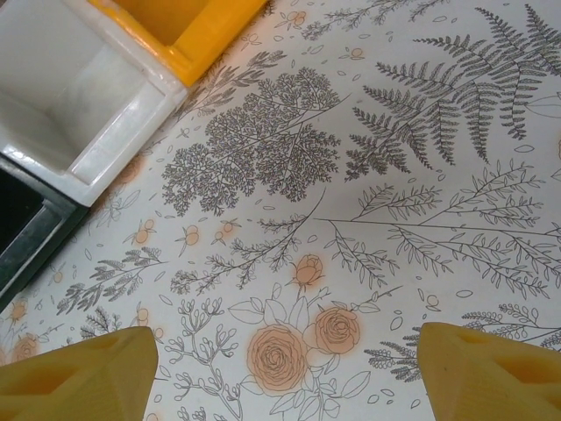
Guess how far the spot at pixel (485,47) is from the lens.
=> About 21.9 centimeters.
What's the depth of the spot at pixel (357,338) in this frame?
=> About 19.6 centimeters.
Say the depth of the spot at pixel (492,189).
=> About 19.4 centimeters.
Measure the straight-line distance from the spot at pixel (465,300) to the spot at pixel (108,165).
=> About 25.8 centimeters.
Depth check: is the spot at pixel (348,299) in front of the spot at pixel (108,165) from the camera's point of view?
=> Yes.
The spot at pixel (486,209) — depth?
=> About 19.2 centimeters.
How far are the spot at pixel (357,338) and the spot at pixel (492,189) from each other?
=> About 11.5 centimeters.
